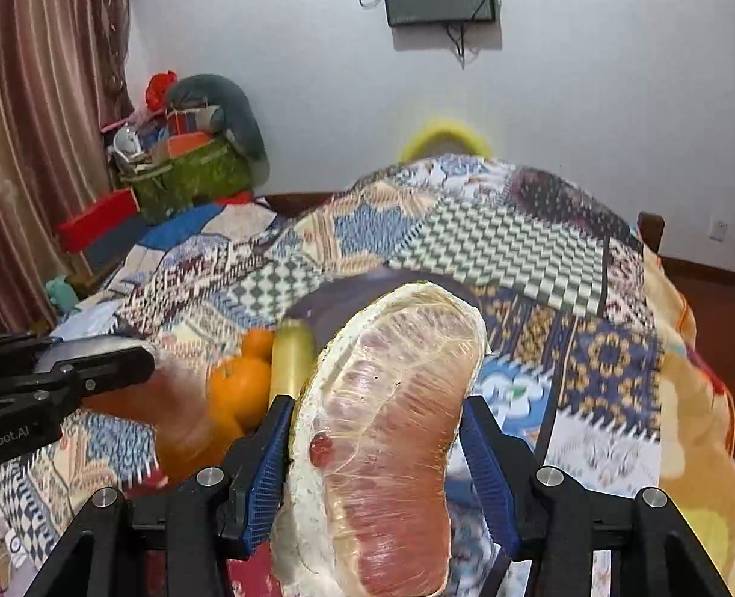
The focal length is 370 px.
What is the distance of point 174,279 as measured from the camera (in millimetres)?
478

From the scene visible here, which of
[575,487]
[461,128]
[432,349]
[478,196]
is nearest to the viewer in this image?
[575,487]

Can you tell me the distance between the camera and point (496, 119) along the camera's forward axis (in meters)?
1.248

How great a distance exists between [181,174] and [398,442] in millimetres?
1633

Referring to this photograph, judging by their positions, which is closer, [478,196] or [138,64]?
[478,196]

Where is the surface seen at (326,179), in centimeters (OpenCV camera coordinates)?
(-19.1, -55.8, 168.3)

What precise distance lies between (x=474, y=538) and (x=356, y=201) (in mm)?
502

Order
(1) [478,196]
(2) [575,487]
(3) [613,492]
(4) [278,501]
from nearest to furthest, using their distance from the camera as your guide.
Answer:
(2) [575,487] < (4) [278,501] < (3) [613,492] < (1) [478,196]

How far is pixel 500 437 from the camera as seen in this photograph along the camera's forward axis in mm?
90

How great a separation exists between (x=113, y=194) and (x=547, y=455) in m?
1.363

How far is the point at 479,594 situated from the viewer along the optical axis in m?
0.147

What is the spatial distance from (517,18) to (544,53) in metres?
0.162

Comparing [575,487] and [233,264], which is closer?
[575,487]

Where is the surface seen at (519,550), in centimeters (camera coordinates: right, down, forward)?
(3.1, 5.1, 5.8)

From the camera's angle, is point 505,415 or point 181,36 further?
point 181,36

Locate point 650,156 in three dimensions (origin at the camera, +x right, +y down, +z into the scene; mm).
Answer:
(1080, -564, 1051)

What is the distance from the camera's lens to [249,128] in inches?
61.14

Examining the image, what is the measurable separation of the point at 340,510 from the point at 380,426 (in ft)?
0.087

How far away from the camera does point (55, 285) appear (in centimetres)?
124.5

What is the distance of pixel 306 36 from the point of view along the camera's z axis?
1.279m

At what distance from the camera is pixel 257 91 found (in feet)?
4.958

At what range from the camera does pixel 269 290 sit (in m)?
0.430

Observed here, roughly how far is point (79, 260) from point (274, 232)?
2.856 ft
